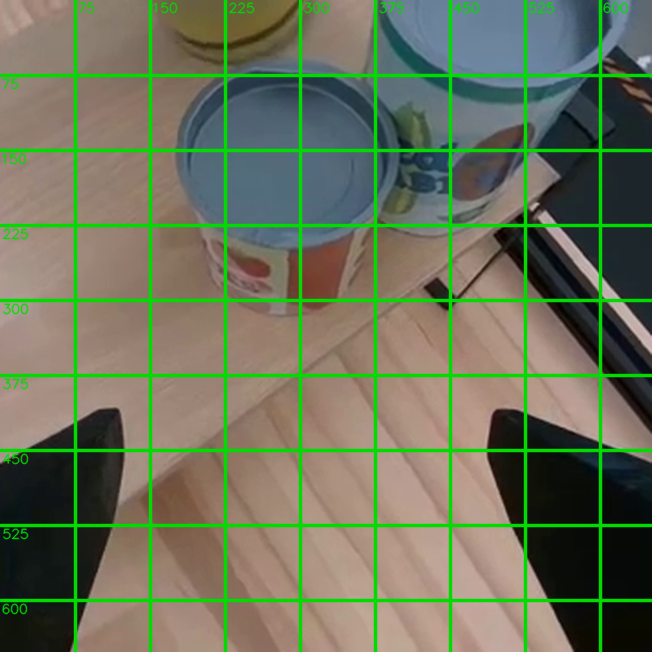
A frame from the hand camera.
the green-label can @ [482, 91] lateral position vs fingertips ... Right by 1.8 inches
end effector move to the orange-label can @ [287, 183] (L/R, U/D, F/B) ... Left by 0.1 inches; up by 1.4 inches; forward by 3.5 inches
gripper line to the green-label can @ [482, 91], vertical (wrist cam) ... Up by 2.4 inches
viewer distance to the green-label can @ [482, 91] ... 5.8 inches
